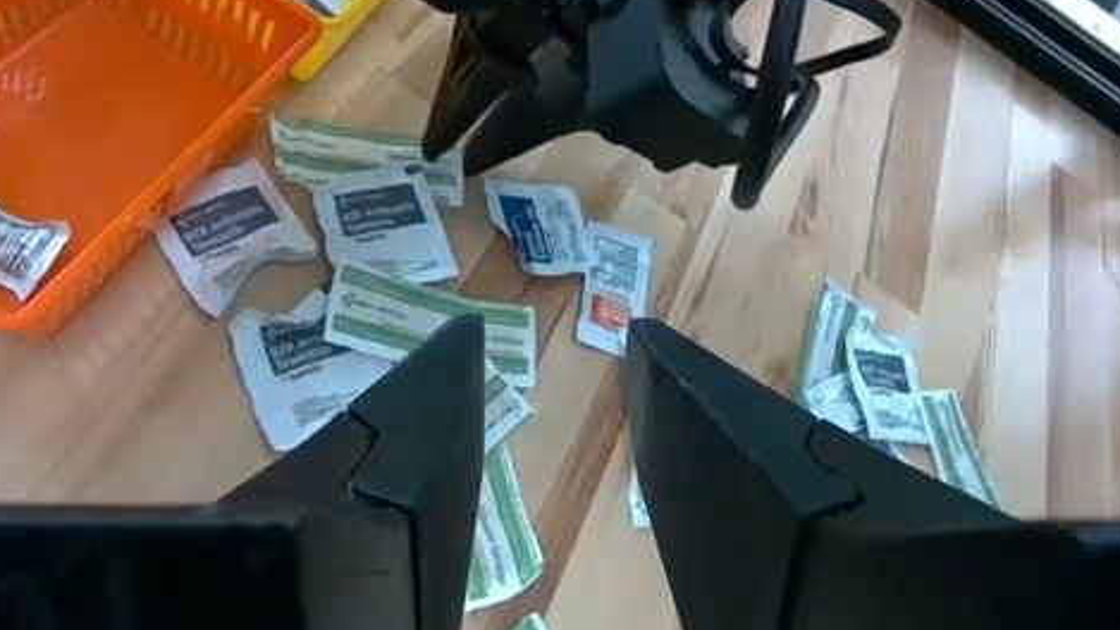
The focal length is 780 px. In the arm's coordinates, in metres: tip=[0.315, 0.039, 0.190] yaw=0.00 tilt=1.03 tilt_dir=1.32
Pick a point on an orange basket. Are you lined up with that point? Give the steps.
Orange basket: at (63, 48)
Where the gripper would land if it went straight down: (305, 603)
Error right in the image ≈ -0.128 m
Error up in the image ≈ 0.190 m
Image right, in the arm's axes = (cos(yaw), sin(yaw)) = (cos(0.00), sin(0.00)) = (1.000, 0.000)
Image up, in the arm's axes = (-sin(yaw), cos(yaw)) = (0.000, 1.000)
Move = error right × image right + error up × image up = -0.128 × (1.000, 0.000) + 0.190 × (0.000, 1.000) = (-0.128, 0.190) m
New position = tip + move = (0.315, 0.039) + (-0.128, 0.190) = (0.187, 0.229) m
Length of the move = √((-0.128)² + 0.190²) = 0.229 m
Lined up (within 0.02 m)? 0.229 ≥ 0.02, so no
